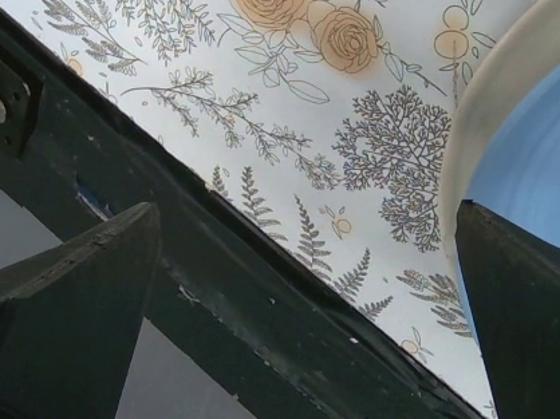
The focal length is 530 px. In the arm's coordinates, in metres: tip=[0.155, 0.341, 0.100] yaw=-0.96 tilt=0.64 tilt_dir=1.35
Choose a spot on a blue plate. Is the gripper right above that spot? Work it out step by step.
Blue plate: pixel (540, 176)
Where the gripper would land: (402, 121)
Error right in the picture ~ 0.056 m
Error up in the picture ~ -0.005 m
Picture right, in the arm's axes = (cos(yaw), sin(yaw)) = (cos(-0.96), sin(-0.96)) = (0.574, -0.819)
Picture up, in the arm's axes = (-sin(yaw), cos(yaw)) = (0.819, 0.574)
Move = error right * picture right + error up * picture up = 0.056 * (0.574, -0.819) + (-0.005) * (0.819, 0.574) = (0.028, -0.049) m
Target = tip + move = (0.155, 0.341) + (0.028, -0.049) = (0.183, 0.292) m
Distance to move = sqrt(0.028**2 + (-0.049)**2) = 0.056 m
Lined up (within 0.02 m)? 0.056 >= 0.02, so no
